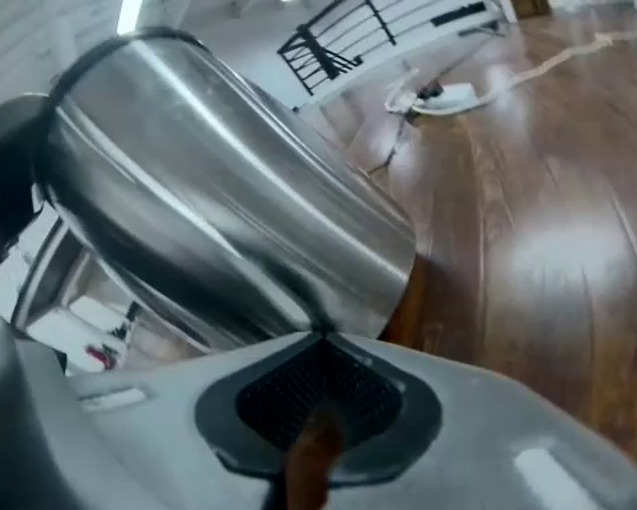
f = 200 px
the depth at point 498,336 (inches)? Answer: Depth: 5.2 in.
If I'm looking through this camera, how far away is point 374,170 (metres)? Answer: Roughly 0.398 m.
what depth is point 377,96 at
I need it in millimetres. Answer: 770 mm from the camera.
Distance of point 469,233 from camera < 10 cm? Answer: No.
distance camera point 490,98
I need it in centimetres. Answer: That's 27.4 cm.
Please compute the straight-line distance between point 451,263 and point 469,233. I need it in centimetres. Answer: It comes to 4.5 cm.
